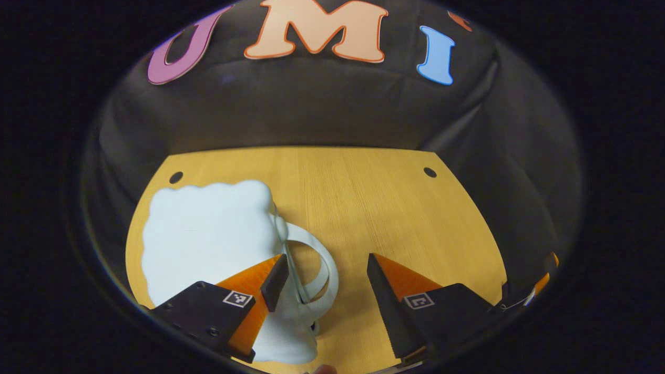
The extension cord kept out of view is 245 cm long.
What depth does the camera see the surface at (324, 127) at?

17.8 inches

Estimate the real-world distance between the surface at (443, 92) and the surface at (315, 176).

20.3 inches

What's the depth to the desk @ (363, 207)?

15.6 inches

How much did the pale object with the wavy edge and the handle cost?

I can't tell its price from the photo.

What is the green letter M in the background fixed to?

The M is peach-orange, not green; it's on dark fabric.

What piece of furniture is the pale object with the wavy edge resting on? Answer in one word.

Table

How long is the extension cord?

The extension cord is 245 cm long.

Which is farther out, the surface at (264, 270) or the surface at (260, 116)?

The surface at (260, 116)

